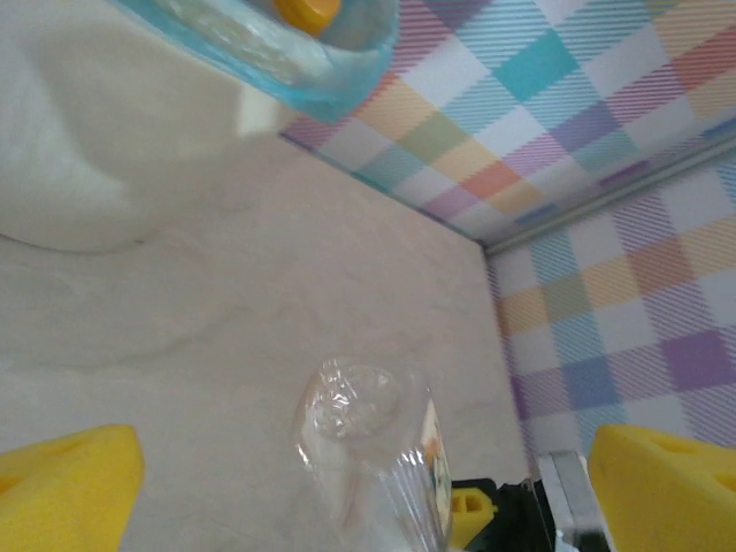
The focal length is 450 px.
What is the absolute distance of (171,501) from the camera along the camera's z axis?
1.227 ft

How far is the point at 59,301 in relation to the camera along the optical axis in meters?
0.37

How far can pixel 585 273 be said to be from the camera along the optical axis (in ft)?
2.94

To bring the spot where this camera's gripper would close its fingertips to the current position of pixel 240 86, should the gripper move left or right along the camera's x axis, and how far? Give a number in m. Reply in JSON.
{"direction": "left", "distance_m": 0.062}

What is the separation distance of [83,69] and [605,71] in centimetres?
65.0

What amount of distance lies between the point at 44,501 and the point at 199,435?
37.5cm

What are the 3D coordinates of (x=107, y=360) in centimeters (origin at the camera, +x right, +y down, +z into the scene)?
(-21.4, 7.0, 37.7)

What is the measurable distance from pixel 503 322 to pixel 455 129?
0.47m

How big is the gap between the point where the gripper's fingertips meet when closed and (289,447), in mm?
413

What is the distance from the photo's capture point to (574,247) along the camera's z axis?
92.2 centimetres

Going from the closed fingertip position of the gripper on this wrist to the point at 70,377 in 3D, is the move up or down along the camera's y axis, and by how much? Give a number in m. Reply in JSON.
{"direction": "down", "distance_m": 0.044}

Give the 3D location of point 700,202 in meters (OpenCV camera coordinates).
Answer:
(0.595, -0.131, 0.782)

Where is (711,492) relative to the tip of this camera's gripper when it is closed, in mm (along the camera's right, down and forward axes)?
(49, -5, -30)

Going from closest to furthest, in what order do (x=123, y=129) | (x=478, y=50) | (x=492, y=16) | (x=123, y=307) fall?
(x=123, y=129)
(x=123, y=307)
(x=492, y=16)
(x=478, y=50)

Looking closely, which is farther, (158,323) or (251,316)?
(251,316)

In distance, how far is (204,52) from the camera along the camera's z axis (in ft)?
0.63

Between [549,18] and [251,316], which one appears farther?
[549,18]

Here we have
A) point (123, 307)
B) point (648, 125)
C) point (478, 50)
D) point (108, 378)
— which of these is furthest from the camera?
point (648, 125)

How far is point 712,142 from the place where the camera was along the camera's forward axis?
76.6 cm

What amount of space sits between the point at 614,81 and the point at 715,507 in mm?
724

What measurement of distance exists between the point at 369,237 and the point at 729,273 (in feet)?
1.94

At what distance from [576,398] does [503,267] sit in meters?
0.32

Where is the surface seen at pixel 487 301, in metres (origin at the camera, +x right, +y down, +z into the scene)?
(0.255, 0.049, 0.918)

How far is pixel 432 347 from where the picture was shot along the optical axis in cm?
72.5

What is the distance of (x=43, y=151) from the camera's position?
0.864 feet

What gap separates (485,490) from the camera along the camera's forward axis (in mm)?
289

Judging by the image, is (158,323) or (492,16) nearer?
(158,323)
